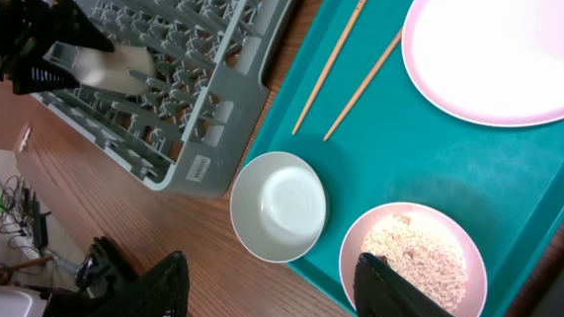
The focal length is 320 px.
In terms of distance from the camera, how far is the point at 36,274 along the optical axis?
6.066 ft

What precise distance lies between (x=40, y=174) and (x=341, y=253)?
0.72 m

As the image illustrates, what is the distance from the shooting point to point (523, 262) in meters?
0.28

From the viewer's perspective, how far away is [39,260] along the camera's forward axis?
184.6cm

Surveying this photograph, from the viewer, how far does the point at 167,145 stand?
1.618ft

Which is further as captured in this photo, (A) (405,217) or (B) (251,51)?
(B) (251,51)

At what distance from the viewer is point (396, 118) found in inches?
13.79

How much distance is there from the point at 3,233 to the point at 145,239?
7.486 ft

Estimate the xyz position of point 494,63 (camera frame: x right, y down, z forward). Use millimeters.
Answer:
(202, -91, 309)

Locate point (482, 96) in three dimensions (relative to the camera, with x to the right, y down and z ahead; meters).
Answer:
(0.191, -0.059, 0.309)

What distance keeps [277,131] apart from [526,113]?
0.846 feet

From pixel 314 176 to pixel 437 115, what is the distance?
142 mm

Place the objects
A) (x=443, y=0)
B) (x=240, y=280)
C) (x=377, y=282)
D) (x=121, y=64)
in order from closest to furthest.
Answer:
(x=377, y=282) < (x=443, y=0) < (x=240, y=280) < (x=121, y=64)

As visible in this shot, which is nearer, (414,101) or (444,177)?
(444,177)

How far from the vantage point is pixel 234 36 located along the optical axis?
1.176 ft

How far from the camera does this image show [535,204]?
0.941ft

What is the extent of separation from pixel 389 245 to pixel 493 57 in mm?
207

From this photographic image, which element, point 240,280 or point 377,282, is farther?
point 240,280

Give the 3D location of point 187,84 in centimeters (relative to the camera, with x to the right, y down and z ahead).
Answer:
(-14.5, -11.3, 48.2)

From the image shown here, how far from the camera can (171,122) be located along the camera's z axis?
1.684 ft

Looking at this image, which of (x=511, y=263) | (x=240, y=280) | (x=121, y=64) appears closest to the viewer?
(x=511, y=263)

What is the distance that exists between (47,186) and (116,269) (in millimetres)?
329

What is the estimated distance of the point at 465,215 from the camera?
1.015 ft
